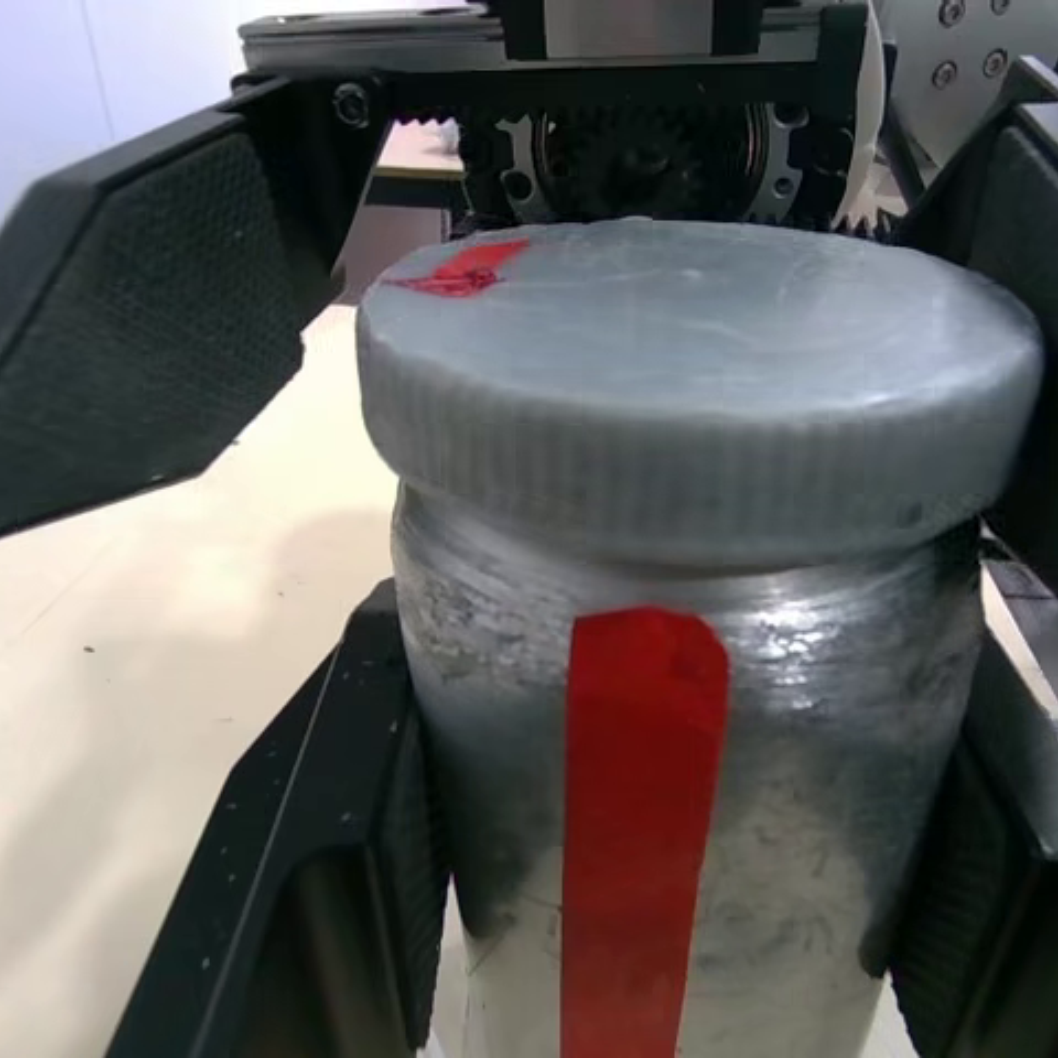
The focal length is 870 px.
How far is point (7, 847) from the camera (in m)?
0.24
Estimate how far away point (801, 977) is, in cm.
6.6
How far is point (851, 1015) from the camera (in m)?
0.07
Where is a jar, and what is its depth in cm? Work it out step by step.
Pixel: (695, 838)
Endpoints: (406, 639), (979, 639)
Span in pixels = 979 - 406 = 573 px
True span ~ 4.2 cm
Distance from the camera = focal length * true span / span in pixels = 870 * 4.2 / 573 = 6.4 cm
